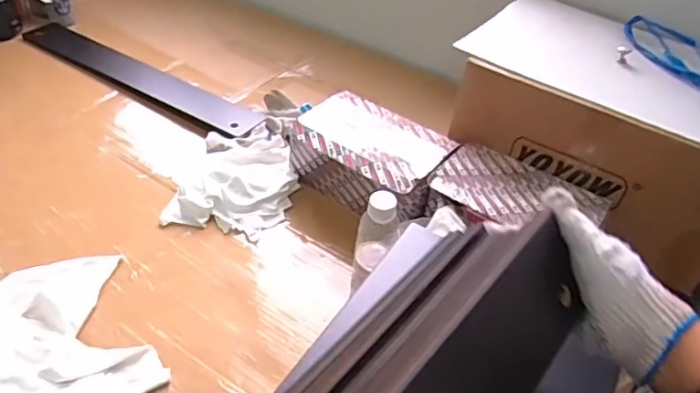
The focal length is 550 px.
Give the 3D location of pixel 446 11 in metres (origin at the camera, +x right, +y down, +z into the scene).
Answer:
(0.244, -0.468, 1.401)

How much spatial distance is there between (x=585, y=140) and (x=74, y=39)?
3.614 feet

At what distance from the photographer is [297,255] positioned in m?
0.825

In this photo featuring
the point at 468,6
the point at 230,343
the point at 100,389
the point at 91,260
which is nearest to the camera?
the point at 100,389

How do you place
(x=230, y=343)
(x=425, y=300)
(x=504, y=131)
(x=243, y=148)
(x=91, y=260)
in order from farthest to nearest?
(x=243, y=148) → (x=504, y=131) → (x=91, y=260) → (x=230, y=343) → (x=425, y=300)

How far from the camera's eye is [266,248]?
2.728ft

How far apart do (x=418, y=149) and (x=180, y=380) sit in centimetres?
47.4

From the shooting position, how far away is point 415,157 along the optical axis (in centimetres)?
84.8

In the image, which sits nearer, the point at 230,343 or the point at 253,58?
the point at 230,343

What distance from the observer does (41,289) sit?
716mm

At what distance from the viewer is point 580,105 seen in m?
0.789

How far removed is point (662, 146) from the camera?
2.440ft

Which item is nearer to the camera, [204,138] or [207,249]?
[207,249]

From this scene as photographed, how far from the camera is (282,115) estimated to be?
1050mm

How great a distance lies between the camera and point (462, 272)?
0.404m

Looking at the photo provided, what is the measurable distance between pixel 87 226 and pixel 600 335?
72.3cm

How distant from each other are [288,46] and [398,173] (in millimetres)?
696

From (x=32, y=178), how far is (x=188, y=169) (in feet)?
0.794

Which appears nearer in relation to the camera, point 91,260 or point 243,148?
point 91,260

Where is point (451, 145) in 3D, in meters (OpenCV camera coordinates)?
(0.162, -0.081, 0.882)

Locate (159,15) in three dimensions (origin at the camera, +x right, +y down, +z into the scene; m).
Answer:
(-0.503, -0.477, 1.461)

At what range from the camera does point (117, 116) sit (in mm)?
1041

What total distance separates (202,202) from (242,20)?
30.48 inches
